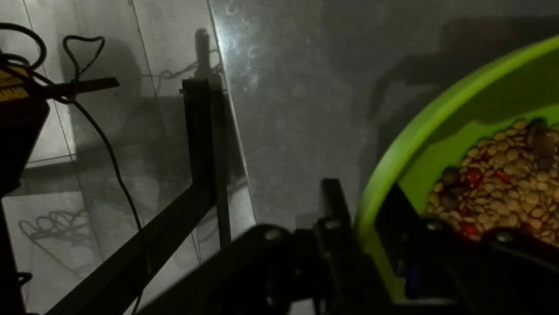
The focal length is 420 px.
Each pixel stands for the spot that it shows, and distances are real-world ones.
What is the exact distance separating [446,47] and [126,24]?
3.437 ft

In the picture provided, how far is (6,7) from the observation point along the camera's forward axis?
44.25 inches

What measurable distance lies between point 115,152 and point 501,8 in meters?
1.13

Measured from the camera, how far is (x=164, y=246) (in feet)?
2.52

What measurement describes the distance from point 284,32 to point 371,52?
0.04 meters

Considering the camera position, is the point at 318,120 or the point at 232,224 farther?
the point at 232,224

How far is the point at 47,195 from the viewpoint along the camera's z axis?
1.24 m

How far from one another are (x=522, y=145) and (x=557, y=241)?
0.05 m

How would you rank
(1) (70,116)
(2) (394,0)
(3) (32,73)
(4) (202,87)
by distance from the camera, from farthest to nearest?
(1) (70,116)
(4) (202,87)
(3) (32,73)
(2) (394,0)

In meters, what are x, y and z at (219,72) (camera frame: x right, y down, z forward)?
(-0.155, -0.220, 1.086)

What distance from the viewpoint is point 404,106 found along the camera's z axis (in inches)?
8.14

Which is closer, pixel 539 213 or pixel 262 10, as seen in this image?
pixel 539 213

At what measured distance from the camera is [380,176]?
0.487 feet

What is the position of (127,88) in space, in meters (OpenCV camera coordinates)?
(-0.404, -0.185, 1.128)

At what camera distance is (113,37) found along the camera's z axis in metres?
1.10

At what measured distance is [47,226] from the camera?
1.26 metres

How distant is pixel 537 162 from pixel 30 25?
1270mm

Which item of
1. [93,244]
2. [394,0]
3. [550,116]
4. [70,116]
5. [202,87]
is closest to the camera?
[550,116]

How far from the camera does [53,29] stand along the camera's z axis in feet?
3.67

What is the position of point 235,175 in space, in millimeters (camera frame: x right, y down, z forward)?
(-122, 50, 1154)

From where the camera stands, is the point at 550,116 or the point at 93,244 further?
the point at 93,244

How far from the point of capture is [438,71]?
20.1 centimetres

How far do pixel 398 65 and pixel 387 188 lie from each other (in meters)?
0.08
